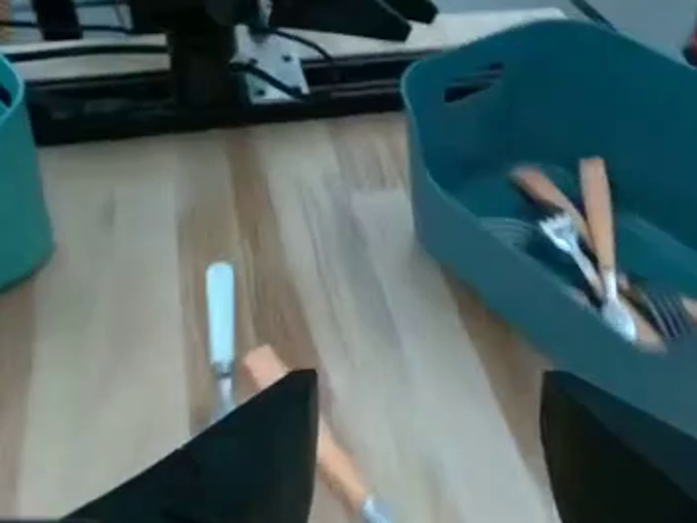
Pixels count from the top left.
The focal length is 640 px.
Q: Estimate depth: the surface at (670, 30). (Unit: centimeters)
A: 245.4 centimeters
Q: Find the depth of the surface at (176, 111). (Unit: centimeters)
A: 53.8 centimeters
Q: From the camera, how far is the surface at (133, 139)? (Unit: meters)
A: 0.539 meters
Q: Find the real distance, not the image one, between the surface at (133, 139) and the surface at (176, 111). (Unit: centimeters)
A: 4.3 centimeters
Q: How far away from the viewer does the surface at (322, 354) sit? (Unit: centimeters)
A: 39.0 centimeters
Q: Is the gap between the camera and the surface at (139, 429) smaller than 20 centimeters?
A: No
